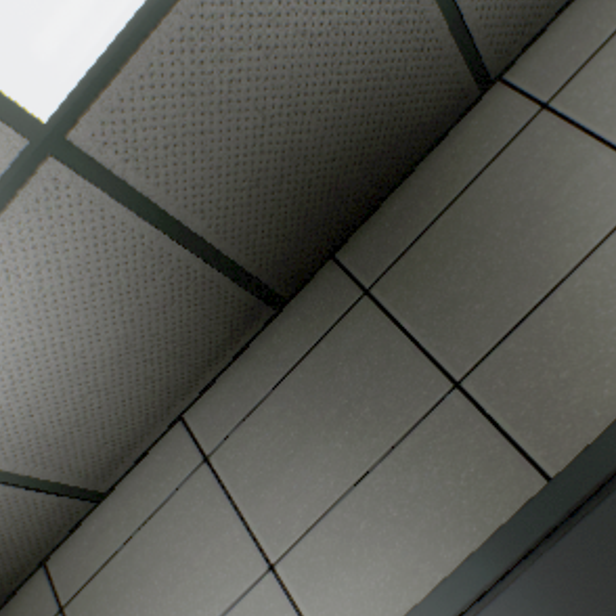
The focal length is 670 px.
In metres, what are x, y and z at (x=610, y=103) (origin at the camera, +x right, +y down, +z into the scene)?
(0.92, -0.61, 2.06)

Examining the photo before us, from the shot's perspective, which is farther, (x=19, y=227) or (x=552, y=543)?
(x=19, y=227)

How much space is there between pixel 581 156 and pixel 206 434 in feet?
5.06

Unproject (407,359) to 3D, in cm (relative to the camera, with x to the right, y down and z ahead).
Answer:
(32, 17, 208)

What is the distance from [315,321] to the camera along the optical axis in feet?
7.68

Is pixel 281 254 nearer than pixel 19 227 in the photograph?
No

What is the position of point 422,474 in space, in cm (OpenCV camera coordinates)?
(34, 49, 189)

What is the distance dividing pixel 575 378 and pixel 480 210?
0.65m

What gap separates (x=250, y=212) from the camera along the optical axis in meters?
2.10

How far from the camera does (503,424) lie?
5.99 ft

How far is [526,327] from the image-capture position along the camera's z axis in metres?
1.91

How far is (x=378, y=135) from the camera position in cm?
218

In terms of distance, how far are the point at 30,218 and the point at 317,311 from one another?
37.8 inches

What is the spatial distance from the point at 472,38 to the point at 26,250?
1.45 metres

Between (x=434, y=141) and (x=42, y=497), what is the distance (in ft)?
6.00

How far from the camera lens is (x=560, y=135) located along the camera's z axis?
2.11 metres

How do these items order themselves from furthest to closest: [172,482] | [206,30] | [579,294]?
[172,482], [579,294], [206,30]

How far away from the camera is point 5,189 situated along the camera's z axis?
67.4 inches

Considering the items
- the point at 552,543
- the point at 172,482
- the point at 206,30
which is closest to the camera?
the point at 552,543

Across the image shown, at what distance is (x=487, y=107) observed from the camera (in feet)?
7.58

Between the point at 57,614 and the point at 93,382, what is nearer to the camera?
the point at 93,382

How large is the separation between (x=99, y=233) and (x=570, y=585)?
153cm

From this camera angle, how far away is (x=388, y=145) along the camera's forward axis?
7.32 ft
